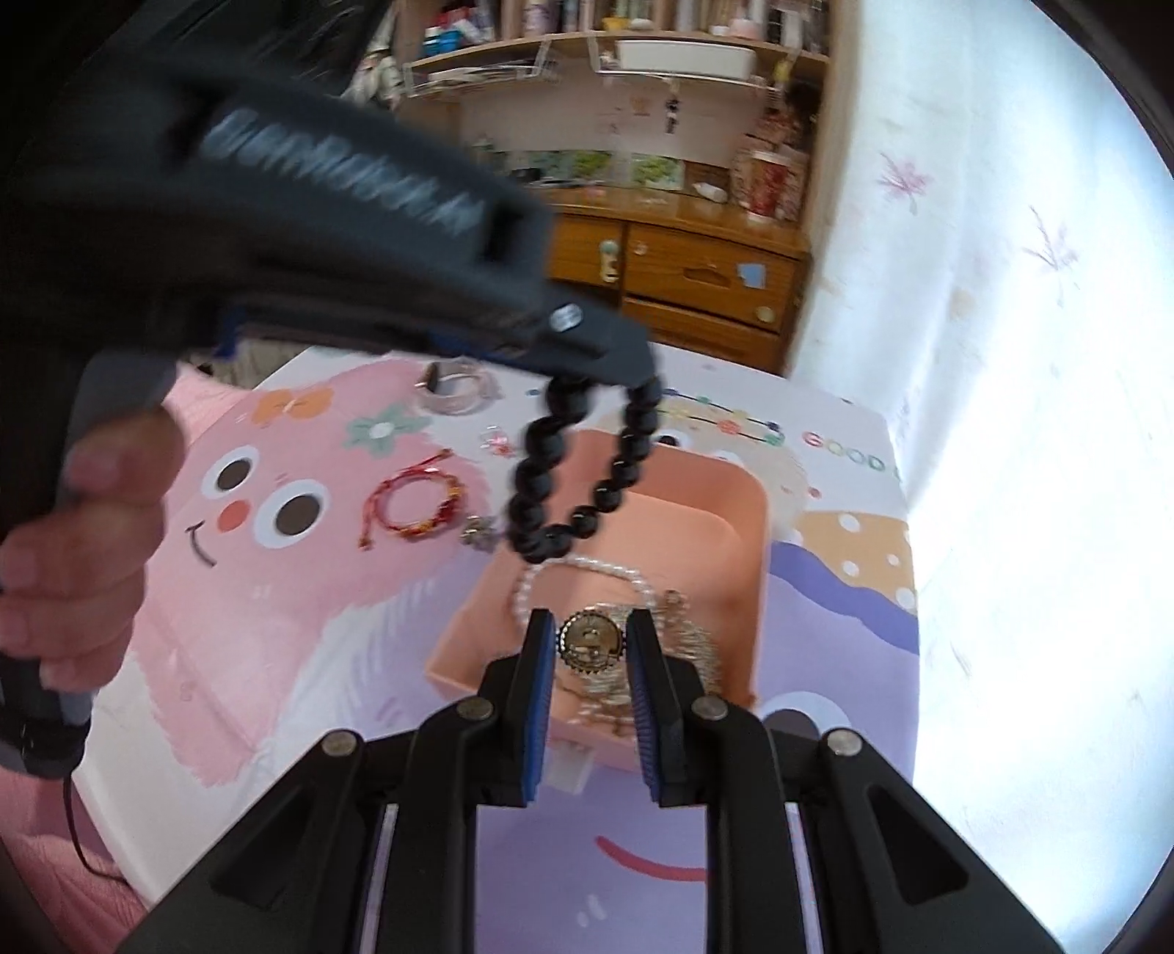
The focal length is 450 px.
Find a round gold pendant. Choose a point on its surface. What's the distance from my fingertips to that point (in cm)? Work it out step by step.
Where the fingertips would meet: at (592, 629), depth ≈ 12.9 cm
Round gold pendant: at (591, 641), depth ≈ 12.7 cm
Ahead = object depth - fingertip depth = 12.7 - 12.9 = -0.2 cm
Right of the fingertips ≈ -0.1 cm
Down from the fingertips ≈ 0.3 cm
Total distance = √(ahead² + right² + down²) = √((-0.2)² + (-0.1)² + 0.3²) = 0.4 cm
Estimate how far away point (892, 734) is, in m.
0.187
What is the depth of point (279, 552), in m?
0.258
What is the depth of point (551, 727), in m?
0.162
